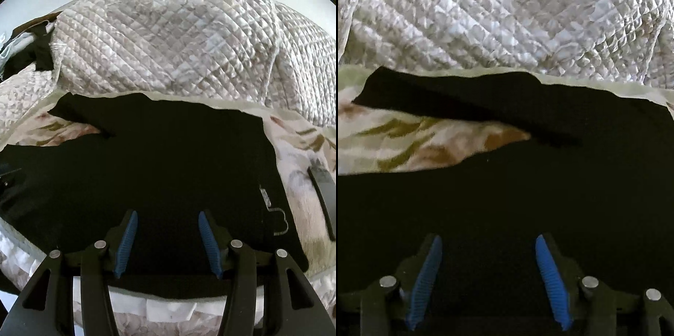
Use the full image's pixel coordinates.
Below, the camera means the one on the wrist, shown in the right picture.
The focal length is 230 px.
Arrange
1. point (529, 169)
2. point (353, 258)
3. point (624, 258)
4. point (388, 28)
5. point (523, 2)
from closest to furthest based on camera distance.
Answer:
point (353, 258)
point (624, 258)
point (529, 169)
point (388, 28)
point (523, 2)

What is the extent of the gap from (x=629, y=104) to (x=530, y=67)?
0.230m

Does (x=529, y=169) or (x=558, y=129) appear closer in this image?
(x=529, y=169)

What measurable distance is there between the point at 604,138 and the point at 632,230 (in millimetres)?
143

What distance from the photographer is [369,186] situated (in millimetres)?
185

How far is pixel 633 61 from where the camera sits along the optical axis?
0.507 meters

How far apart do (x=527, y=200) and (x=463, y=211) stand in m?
0.057

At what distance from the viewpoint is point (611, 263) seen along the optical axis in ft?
0.531

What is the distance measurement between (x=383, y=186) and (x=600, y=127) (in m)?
0.291

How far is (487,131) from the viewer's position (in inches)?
10.84

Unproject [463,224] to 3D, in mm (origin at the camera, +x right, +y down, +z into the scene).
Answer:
(-34, 45, 176)

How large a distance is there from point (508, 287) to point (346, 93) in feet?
1.272

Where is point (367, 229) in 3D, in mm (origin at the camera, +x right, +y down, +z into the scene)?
(-113, 50, 155)

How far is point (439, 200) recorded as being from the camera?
0.620 ft

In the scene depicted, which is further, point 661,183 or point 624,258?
point 661,183

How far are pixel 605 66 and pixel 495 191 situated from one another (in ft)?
1.661

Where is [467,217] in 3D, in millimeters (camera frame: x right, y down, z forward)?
(-31, 41, 180)

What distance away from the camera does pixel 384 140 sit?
0.811 feet

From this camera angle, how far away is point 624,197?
21.4cm

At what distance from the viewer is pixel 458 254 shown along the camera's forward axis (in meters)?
0.157

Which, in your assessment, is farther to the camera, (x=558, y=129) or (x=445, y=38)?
(x=445, y=38)

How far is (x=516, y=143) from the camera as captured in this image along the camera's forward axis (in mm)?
251

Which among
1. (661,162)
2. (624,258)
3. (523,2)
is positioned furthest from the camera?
(523,2)
